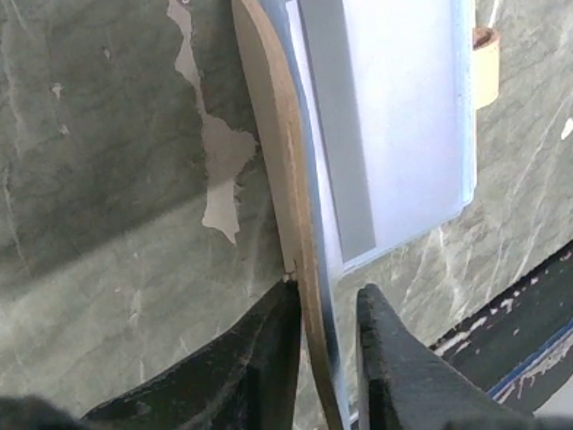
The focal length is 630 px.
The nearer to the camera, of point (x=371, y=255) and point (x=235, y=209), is point (x=235, y=209).
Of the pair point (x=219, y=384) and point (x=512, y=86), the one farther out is point (x=512, y=86).
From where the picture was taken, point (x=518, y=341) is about 33.0 centimeters away.
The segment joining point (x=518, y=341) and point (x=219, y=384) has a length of 28.1 centimeters.
